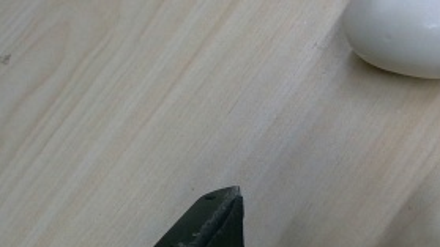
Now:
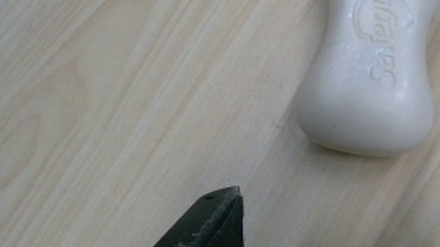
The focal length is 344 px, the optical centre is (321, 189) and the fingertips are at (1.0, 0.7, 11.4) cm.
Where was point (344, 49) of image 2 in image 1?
out of view
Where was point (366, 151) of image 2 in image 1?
[418, 68]
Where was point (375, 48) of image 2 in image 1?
out of view
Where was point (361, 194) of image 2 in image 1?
[405, 119]
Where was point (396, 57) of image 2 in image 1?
out of view
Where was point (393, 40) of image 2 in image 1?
out of view
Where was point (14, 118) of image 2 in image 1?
[43, 25]
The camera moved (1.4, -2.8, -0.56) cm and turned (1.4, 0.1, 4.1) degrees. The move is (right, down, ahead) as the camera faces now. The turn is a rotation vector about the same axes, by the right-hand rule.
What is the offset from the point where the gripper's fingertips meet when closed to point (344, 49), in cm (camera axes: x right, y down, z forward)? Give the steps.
In image 1: out of view, so can't triangulate
Depth by eye ≈ 12.2 cm
Right of the camera = (x − centre x) × depth ÷ focal length = (344 − 321) × 12.2 ÷ 344 = 0.8 cm
Down from the camera = (y − centre y) × depth ÷ focal length = (49 − 189) × 12.2 ÷ 344 = -5.0 cm
From the fingertips = (right, down, depth) − fingertips = (0.8, -5.0, 12.2) − (1.0, 0.7, 11.4) = (-0.2, -5.7, 0.8) cm
Between the fingers? no
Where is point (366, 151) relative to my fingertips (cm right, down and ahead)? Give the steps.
In image 1: (418, 68)
Lens distortion: small
Without the rotation = (418, 68) rotated by (-1.4, -0.1, -4.1) degrees = (408, 71)
Parallax in y = 71 − 151 = -80 px
Pixels from centre = 71 − 189 = -118 px
Depth = (focal length × move down − pixels from centre × move ahead) ÷ parallax = (344 × (-2.8) − (-118) × (-0.56)) ÷ (-80) = (-963.2 − 66.08) ÷ (-80) = -1029.28 ÷ (-80) = 12.9 cm
Right of the camera = (x − centre x) × depth ÷ focal length = (366 − 321) × 12.9 ÷ 344 = 1.7 cm
Down from the camera = (y − centre y) × depth ÷ focal length = (151 − 189) × 12.9 ÷ 344 = -1.4 cm
From the fingertips = (right, down, depth) − fingertips = (1.7, -1.4, 12.9) − (1.0, 0.7, 11.4) = (0.7, -2.1, 1.5) cm
Between the fingers? no
